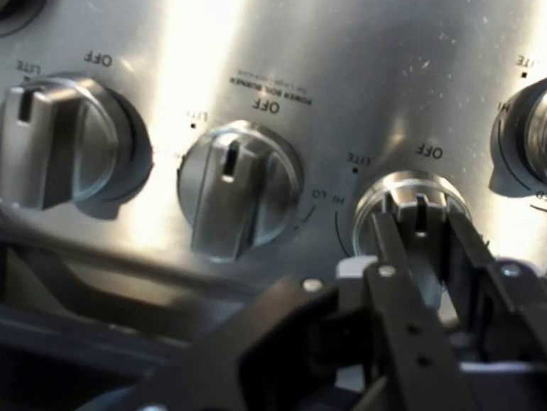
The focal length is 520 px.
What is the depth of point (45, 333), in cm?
18.5
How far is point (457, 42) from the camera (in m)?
0.18
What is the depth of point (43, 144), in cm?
15.6
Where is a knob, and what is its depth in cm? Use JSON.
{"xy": [241, 173], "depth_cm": 15.6}
